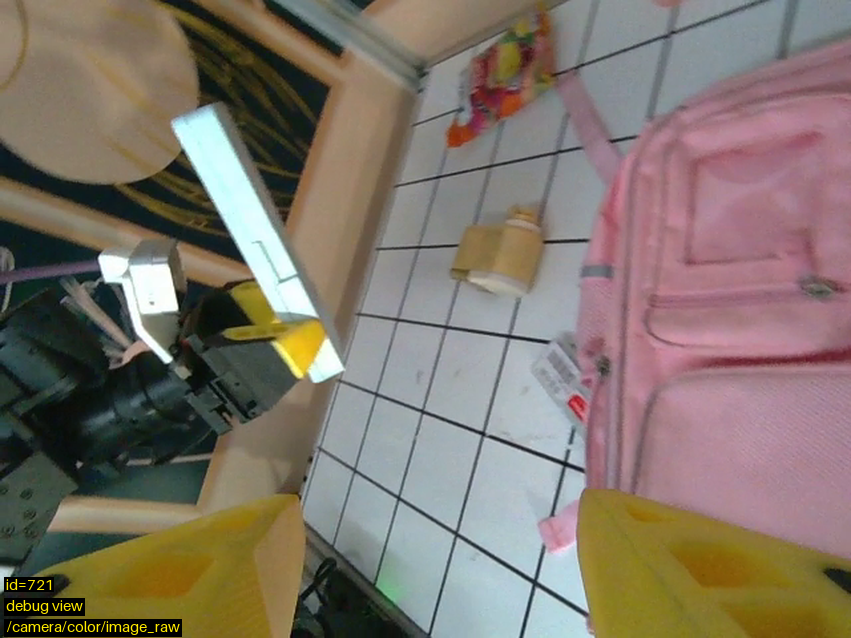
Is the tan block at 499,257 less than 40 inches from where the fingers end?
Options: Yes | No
Yes

